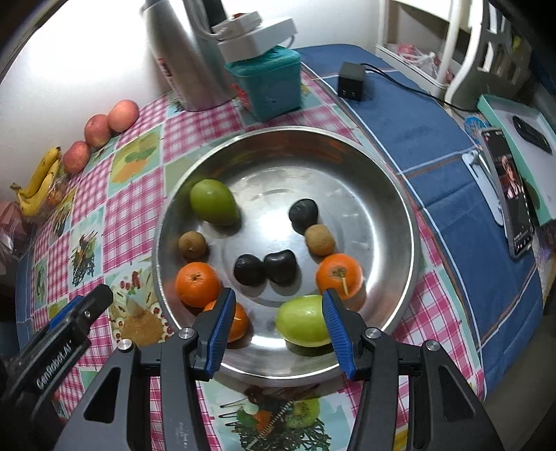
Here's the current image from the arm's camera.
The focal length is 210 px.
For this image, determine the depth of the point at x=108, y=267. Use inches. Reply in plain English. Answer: The depth is 8.6 in.
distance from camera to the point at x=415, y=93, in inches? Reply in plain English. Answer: Maybe 9.8 in.
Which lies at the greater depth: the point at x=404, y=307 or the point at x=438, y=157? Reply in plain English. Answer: That's the point at x=438, y=157.
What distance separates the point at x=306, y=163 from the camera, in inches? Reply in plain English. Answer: Roughly 8.4 in.
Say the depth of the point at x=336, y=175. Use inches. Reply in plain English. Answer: Maybe 8.0 in.
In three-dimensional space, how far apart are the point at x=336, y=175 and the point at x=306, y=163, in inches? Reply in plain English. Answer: 1.3 in
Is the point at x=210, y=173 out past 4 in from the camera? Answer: Yep
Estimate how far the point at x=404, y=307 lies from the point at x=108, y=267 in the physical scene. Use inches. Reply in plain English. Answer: Roughly 13.0 in.
